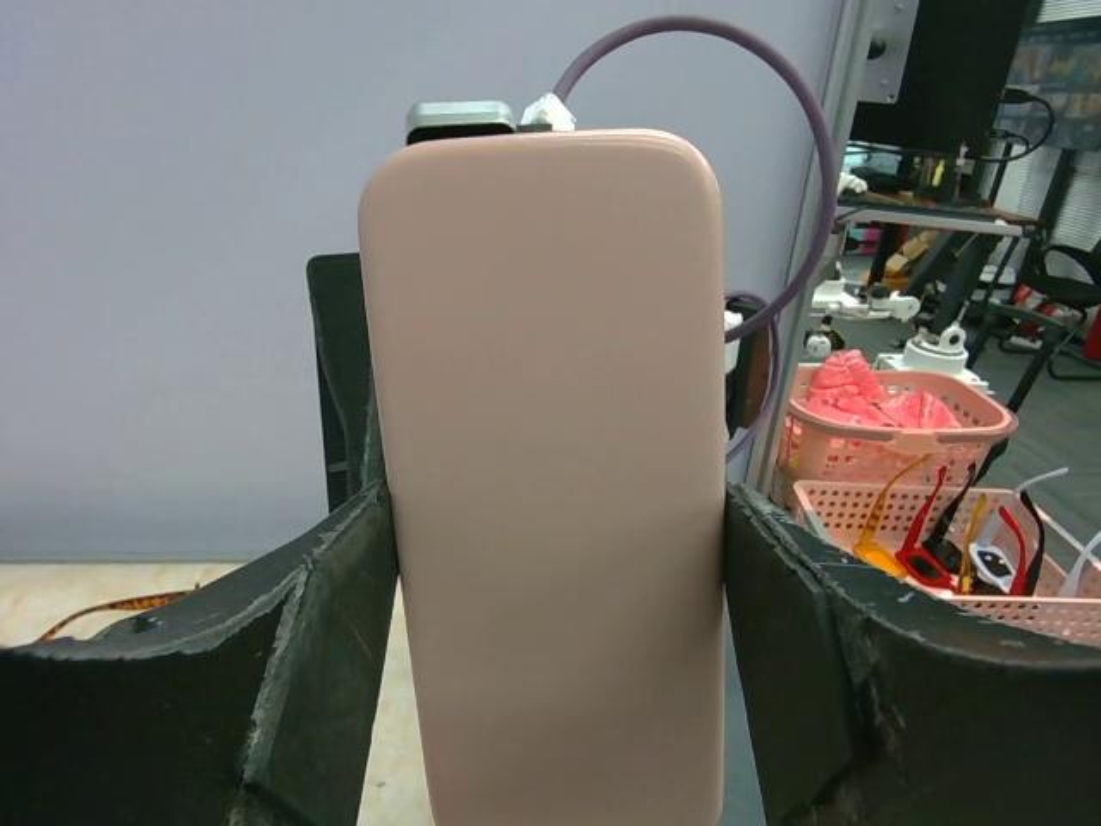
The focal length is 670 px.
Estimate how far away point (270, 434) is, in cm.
78.8
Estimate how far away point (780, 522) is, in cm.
11.8
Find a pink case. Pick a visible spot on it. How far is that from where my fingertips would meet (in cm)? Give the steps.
Where the fingertips would meet: at (563, 500), depth ≈ 14.9 cm
Pink case: at (544, 267), depth ≈ 12.7 cm
Ahead = object depth - fingertip depth = 12.7 - 14.9 = -2.2 cm
Right of the fingertips ≈ -0.4 cm
Down from the fingertips ≈ -4.7 cm
Straight-line distance = sqrt(ahead^2 + right^2 + down^2) = sqrt((-2.2)^2 + (-0.4)^2 + (-4.7)^2) = 5.2 cm
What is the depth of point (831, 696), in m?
0.085
